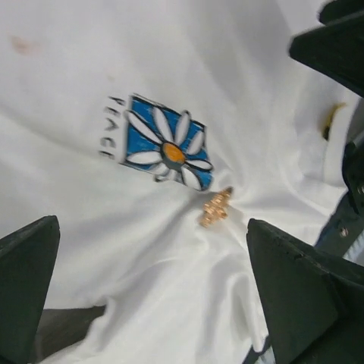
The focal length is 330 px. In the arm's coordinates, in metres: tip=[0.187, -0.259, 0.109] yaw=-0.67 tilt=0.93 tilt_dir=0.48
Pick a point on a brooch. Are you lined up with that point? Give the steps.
Brooch: at (215, 206)
Going straight down, the gripper lands at: (89, 203)
Gap right in the image: about 0.104 m
Gap up in the image: about -0.007 m
Image right, in the arm's axes = (cos(yaw), sin(yaw)) = (cos(-0.67), sin(-0.67)) = (0.784, -0.621)
Image up, in the arm's axes = (-sin(yaw), cos(yaw)) = (0.621, 0.784)
Move = gap right * image right + gap up * image up = 0.104 * (0.784, -0.621) + (-0.007) * (0.621, 0.784) = (0.077, -0.070) m
Goal = tip + move = (0.187, -0.259) + (0.077, -0.070) = (0.264, -0.329) m
Length of the move = sqrt(0.077^2 + (-0.070)^2) = 0.104 m
Lined up (within 0.02 m)? 0.104 >= 0.02, so no
